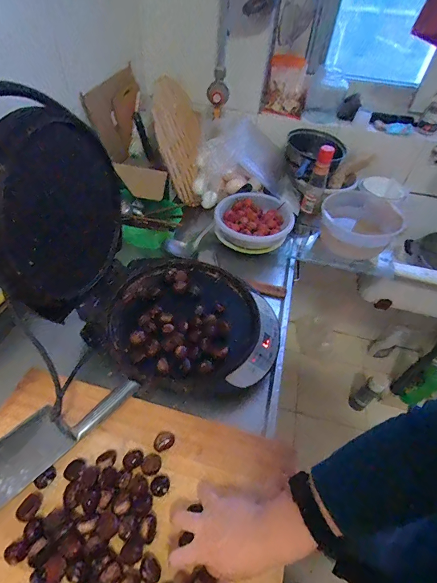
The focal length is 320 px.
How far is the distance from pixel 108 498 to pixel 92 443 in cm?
8.5

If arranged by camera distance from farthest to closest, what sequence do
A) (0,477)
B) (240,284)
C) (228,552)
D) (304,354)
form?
(304,354)
(240,284)
(0,477)
(228,552)

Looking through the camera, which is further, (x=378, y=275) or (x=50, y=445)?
(x=378, y=275)

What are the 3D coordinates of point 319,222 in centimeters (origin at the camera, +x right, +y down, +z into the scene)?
(27.8, -19.0, 87.5)

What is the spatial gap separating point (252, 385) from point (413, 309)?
62.4 centimetres

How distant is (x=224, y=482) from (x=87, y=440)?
21.3 centimetres

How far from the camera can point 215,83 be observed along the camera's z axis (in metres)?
0.909

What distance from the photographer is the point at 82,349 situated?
575 mm

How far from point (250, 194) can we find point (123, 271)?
0.392 m

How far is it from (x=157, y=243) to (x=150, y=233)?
30mm

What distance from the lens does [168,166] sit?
80.4 cm

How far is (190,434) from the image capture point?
1.651 ft

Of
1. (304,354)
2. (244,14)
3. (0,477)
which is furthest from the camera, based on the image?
(304,354)

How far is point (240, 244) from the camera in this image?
783mm

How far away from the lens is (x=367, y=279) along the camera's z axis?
85.5 cm

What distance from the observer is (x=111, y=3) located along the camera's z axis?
2.564 feet

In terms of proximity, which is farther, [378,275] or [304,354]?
[304,354]

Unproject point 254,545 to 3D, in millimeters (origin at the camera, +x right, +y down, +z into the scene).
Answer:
(40, 281, 352)

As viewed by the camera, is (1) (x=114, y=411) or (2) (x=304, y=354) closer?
(1) (x=114, y=411)

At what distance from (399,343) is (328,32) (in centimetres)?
130.4

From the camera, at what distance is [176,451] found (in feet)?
1.593

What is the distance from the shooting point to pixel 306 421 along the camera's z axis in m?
1.345

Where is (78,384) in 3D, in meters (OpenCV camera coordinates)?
(-0.239, 0.159, 0.547)
